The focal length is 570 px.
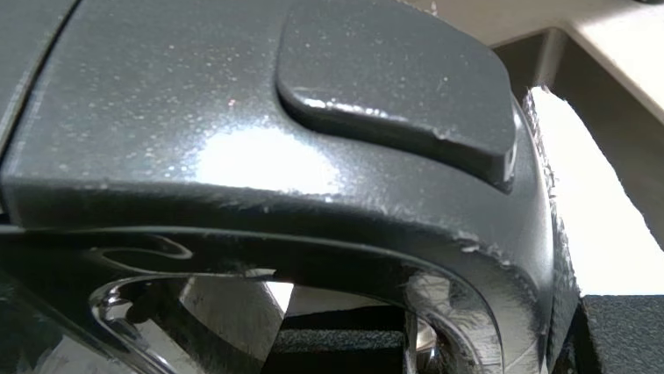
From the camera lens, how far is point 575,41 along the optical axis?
0.56 m

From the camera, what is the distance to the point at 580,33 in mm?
556

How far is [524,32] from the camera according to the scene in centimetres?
56.3

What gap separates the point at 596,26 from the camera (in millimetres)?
558

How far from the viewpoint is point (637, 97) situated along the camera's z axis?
1.661ft

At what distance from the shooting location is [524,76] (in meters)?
0.60

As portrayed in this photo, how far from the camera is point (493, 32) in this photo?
0.56 m

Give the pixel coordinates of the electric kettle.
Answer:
(205, 109)

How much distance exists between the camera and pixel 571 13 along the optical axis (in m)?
0.57
